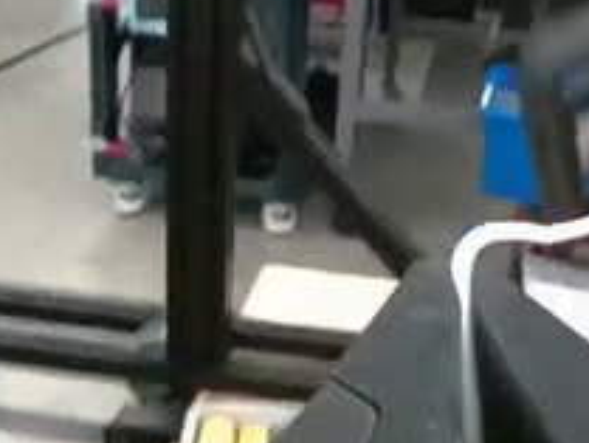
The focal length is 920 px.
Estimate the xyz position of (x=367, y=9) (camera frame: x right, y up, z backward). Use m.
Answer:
(0.199, 0.565, -2.396)

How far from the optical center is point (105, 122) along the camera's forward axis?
2.600 meters

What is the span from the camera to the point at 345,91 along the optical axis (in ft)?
8.086

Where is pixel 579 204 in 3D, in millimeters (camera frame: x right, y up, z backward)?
(69, 4, -216)

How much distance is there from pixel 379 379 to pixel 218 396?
1.760ft

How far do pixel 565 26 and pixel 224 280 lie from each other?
40.6 centimetres

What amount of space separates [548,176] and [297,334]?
449mm

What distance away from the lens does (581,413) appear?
0.070 metres

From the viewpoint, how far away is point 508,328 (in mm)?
87

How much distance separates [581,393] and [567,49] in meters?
0.152

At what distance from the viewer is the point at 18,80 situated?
3.595 meters

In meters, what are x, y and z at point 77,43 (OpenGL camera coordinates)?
(-0.963, 0.802, -4.142)

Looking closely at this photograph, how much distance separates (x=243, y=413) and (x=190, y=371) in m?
0.059

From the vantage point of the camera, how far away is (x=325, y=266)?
2.343 metres

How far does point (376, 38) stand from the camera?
2.659 m

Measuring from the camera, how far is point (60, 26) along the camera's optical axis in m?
4.368

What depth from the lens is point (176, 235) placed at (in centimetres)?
57.6
